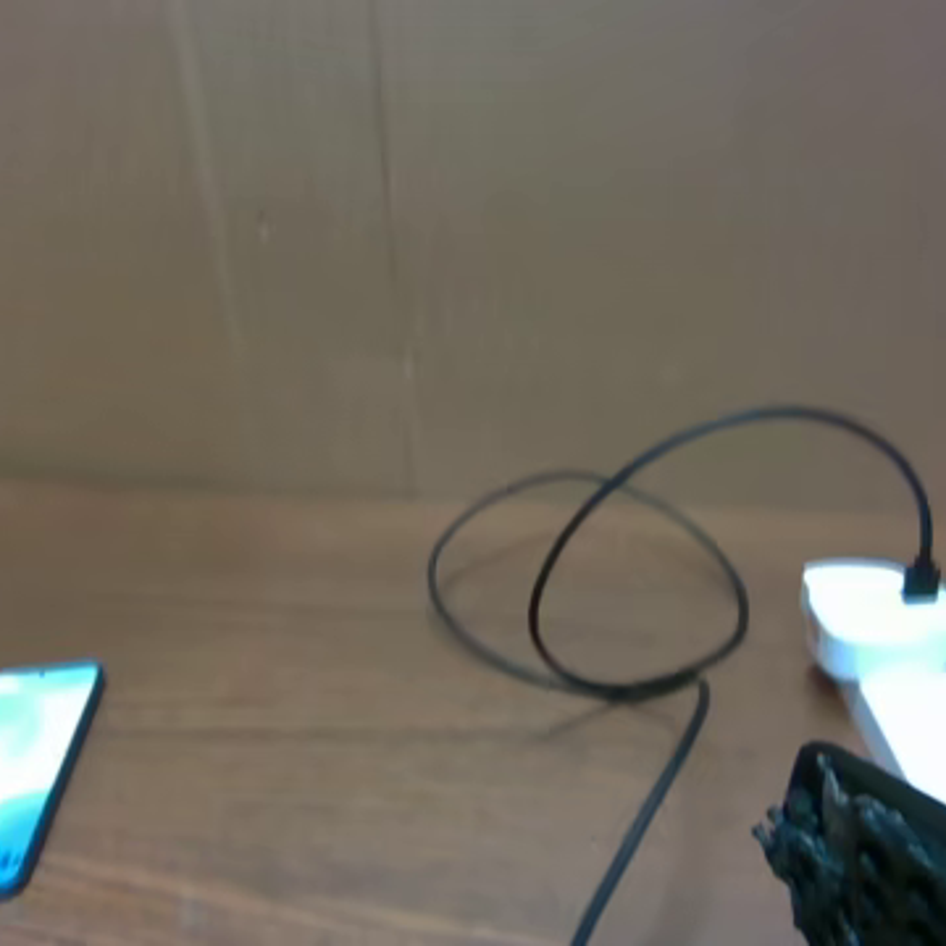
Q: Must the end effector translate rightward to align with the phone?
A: no
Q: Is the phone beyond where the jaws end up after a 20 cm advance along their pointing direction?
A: yes
